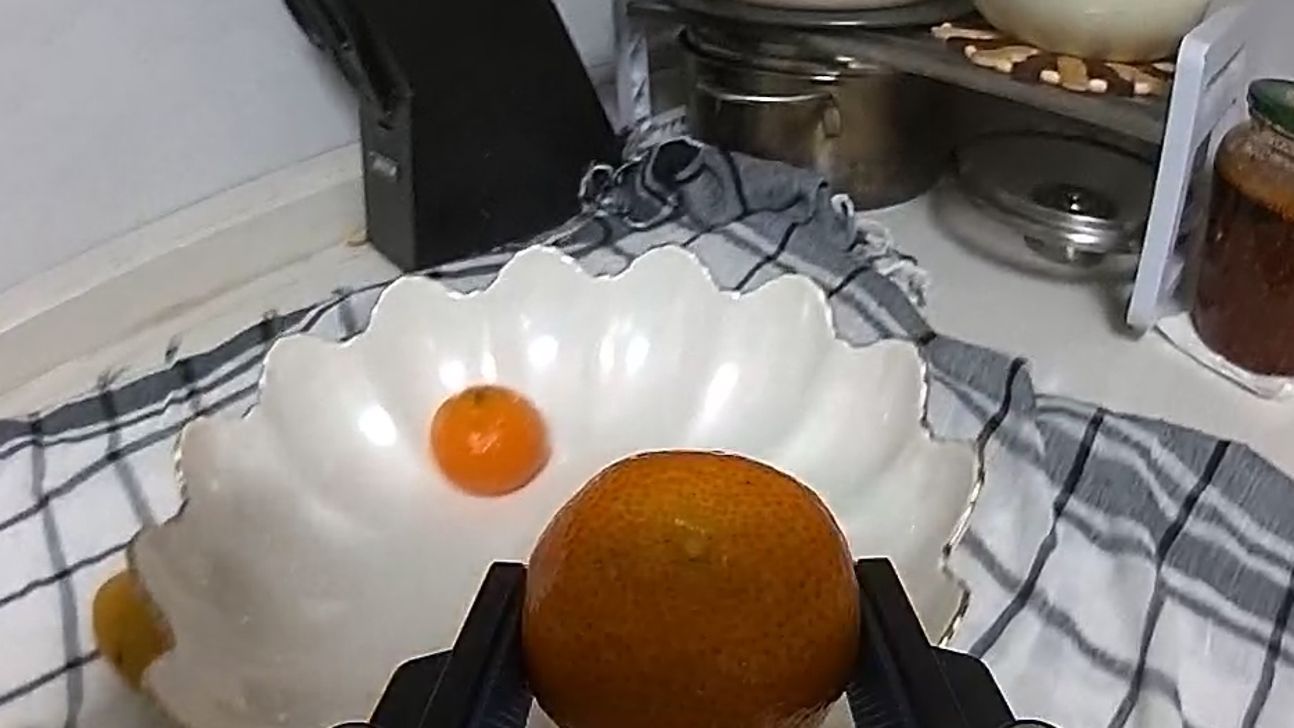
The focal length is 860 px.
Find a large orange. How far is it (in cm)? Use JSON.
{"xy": [690, 619], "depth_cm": 9.3}
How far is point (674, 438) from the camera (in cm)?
36.8
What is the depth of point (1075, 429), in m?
0.352
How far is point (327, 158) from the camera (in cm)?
54.7
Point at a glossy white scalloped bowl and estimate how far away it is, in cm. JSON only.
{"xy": [344, 501], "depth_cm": 33.3}
